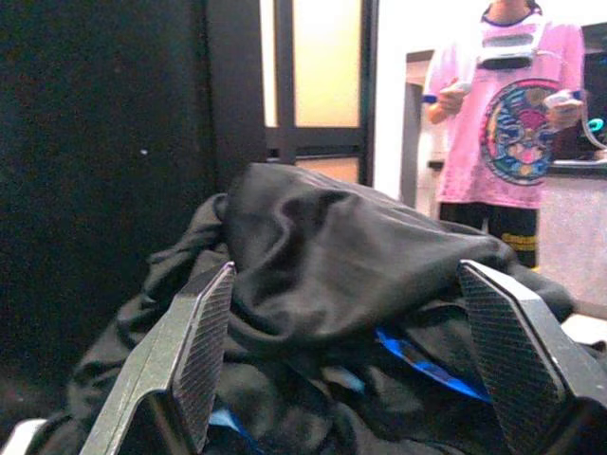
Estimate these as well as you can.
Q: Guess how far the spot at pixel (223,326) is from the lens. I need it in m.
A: About 0.099 m.
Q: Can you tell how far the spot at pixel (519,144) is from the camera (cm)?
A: 110.3 cm or so.
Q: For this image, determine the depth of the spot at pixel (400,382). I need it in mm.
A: Estimated at 182 mm.
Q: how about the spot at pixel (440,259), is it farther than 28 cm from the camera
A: No
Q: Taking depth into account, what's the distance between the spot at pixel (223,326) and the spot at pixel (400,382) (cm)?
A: Around 11.8 cm, point to point.
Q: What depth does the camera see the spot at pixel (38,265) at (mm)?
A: I'd estimate 304 mm.
